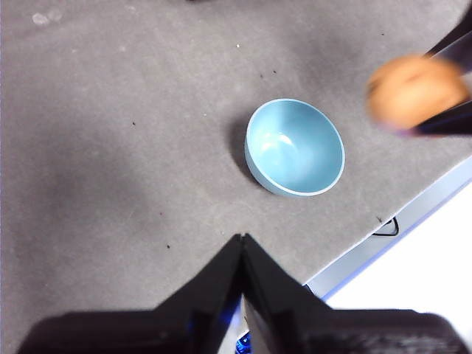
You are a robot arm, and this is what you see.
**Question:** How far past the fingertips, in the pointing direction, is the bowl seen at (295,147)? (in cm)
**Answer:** ~30.7 centimetres

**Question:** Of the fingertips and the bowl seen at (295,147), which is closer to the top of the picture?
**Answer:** the bowl seen at (295,147)

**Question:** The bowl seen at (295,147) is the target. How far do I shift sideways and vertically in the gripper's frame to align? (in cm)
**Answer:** right by 6.7 centimetres and down by 4.3 centimetres

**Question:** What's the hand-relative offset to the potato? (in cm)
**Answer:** right by 9.5 centimetres, up by 5.1 centimetres and forward by 8.6 centimetres

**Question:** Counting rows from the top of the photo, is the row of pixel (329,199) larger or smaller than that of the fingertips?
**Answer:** smaller

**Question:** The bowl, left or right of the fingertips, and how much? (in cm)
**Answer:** right by 6.7 centimetres

